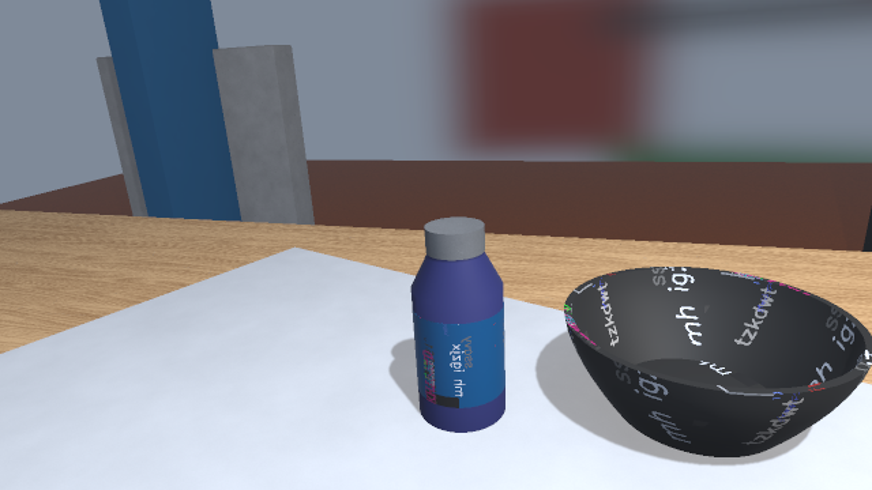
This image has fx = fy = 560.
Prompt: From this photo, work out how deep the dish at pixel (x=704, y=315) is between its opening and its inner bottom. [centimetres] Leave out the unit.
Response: 4.9

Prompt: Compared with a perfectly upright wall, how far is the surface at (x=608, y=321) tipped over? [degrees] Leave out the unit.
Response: 28

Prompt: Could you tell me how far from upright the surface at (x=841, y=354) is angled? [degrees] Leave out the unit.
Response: 23

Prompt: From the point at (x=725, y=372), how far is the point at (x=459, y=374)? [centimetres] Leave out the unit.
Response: 16.0

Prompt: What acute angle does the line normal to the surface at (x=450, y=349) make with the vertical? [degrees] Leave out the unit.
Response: 90

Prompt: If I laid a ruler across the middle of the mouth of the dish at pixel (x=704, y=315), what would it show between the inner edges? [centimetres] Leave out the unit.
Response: 13.1

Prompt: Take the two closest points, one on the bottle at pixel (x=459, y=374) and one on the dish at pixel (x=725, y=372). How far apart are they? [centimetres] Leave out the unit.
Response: 3.1

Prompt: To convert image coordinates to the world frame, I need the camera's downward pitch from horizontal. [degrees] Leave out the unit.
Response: 19

